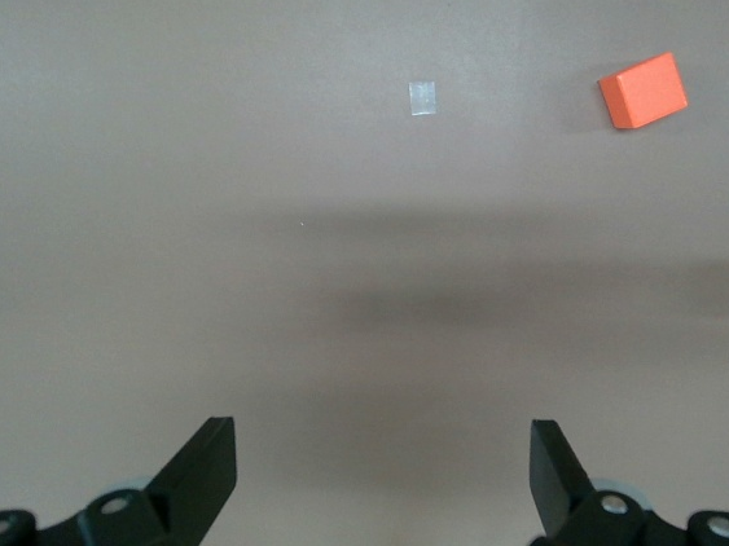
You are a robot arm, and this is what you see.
### If I wanted my jaws lined up with the red block at pixel (646, 92), how far would I slide sideways? [centimetres]
right by 21.3cm

### camera to the red block at pixel (646, 92) distance pls
[centimetres]
44.0cm

### How far vertically does the red block at pixel (646, 92) sit from the gripper's forward line, in the gripper's own frame? [centimetres]
up by 16.8cm

